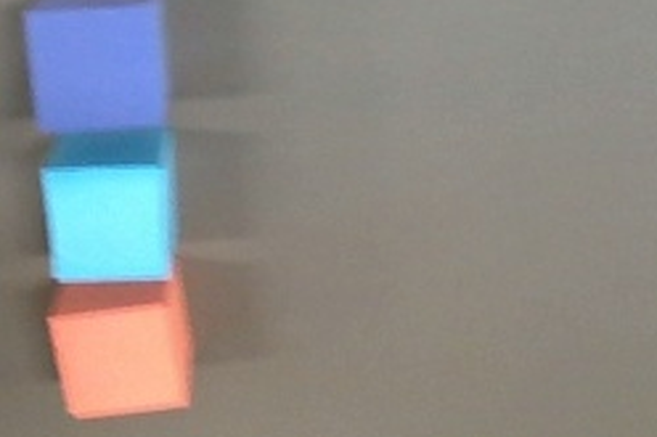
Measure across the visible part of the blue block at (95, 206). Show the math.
Real size ≈ 6.5 cm
Endpoints: (46, 208), (176, 204)
Apparent size = √((176 - 46)² + (208 - 204)²) = 130 px
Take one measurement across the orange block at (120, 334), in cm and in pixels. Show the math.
Real size ≈ 6.7 cm
Endpoints: (114, 285), (131, 411)
Apparent size = √((131 - 114)² + (411 - 285)²) = 127 px
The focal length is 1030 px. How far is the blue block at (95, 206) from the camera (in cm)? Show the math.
Depth = focal length × real size / apparent size = 1030 × 6.5 / 130 = 51.5 cm
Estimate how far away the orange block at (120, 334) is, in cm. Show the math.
Depth = focal length × real size / apparent size = 1030 × 6.7 / 127 = 54.3 cm
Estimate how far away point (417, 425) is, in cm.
61.8
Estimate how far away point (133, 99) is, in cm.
49.4
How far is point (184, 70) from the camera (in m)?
0.554
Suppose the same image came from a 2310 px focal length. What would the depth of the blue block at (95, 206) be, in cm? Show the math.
Depth = focal length × real size / apparent size = 2310 × 6.5 / 130 = 115.5 cm
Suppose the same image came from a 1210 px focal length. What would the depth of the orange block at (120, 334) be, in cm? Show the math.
Depth = focal length × real size / apparent size = 1210 × 6.7 / 127 = 63.8 cm
